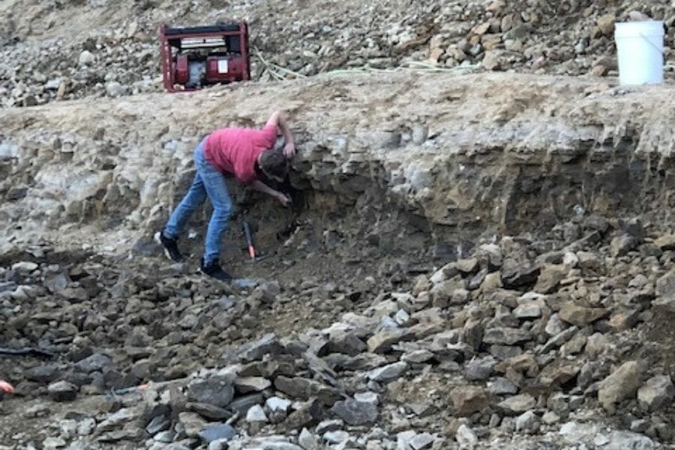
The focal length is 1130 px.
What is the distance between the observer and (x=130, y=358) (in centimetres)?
730

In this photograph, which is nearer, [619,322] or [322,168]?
[619,322]

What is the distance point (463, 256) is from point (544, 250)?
2.83 feet

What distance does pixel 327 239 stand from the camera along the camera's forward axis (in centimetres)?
912

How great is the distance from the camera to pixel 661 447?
5262mm

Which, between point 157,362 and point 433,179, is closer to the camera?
point 157,362

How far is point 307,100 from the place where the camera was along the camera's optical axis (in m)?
9.65

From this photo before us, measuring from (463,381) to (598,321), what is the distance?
0.86 metres

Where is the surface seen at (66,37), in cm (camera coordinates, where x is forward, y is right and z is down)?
(1591, -382, -264)

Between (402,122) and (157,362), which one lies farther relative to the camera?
(402,122)

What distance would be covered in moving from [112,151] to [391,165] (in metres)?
2.83

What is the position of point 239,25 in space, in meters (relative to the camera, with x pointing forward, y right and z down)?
(11.45, -0.99, -2.02)

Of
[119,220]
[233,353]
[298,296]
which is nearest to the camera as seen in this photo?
[233,353]

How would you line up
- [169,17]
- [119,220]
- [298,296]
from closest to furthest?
1. [298,296]
2. [119,220]
3. [169,17]

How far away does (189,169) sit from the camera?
378 inches

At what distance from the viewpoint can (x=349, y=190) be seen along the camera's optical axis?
9.04 metres

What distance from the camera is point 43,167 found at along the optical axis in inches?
411

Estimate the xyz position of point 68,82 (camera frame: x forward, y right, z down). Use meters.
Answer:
(14.20, -3.38, -1.80)

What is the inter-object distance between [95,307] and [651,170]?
4157 millimetres

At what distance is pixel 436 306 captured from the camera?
7324mm

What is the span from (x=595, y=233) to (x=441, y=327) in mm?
1504

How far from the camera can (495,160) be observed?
27.8 feet

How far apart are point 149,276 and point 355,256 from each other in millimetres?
1635
